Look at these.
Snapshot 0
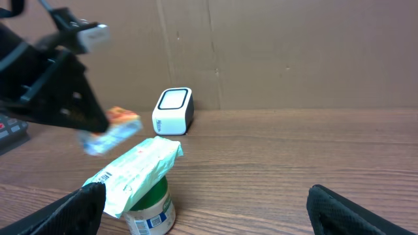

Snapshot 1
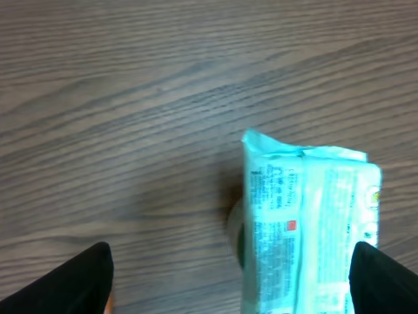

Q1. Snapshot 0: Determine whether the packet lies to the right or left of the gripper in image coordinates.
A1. Left

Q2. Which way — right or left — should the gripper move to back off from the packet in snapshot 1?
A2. Left

